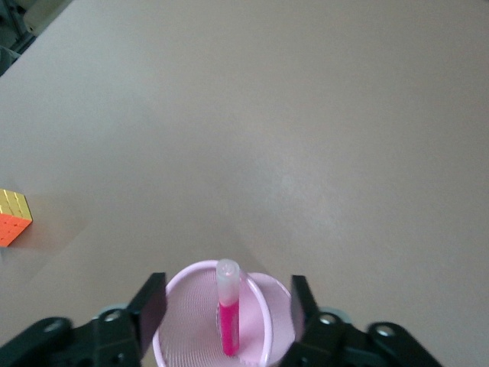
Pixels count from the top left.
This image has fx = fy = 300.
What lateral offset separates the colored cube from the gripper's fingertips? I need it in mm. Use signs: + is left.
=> 322
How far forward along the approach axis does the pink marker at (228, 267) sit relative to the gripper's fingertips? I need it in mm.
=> 26
